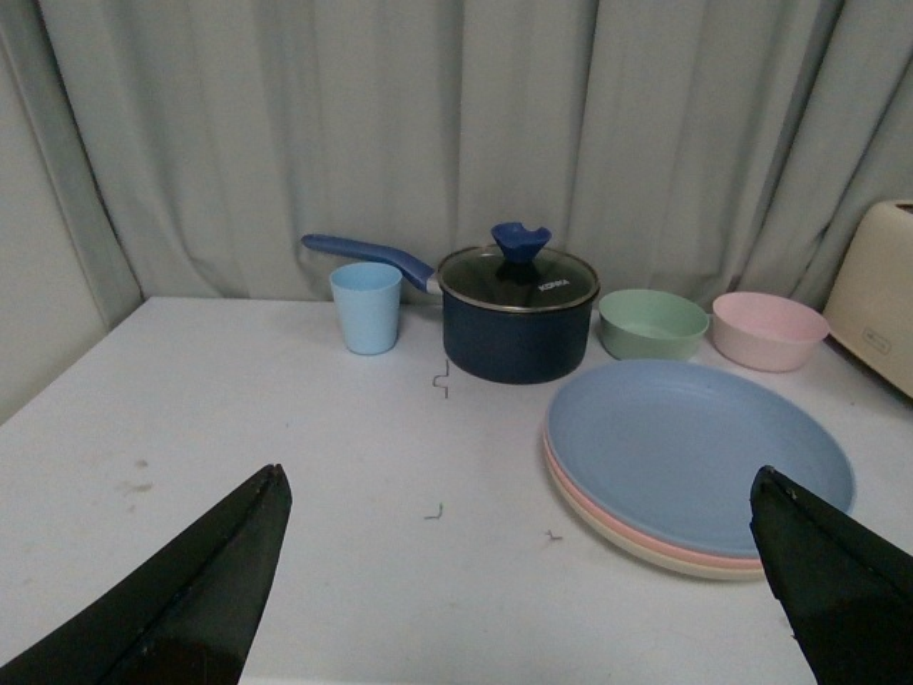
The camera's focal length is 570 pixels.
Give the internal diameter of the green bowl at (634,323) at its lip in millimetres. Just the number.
112
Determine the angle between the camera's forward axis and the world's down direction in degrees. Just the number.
60
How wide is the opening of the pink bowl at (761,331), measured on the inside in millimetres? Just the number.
113
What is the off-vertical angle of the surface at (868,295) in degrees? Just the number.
1
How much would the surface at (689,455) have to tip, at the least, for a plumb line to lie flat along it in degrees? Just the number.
87
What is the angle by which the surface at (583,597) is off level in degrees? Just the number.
0
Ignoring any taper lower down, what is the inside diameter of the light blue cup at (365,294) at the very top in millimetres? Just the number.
65
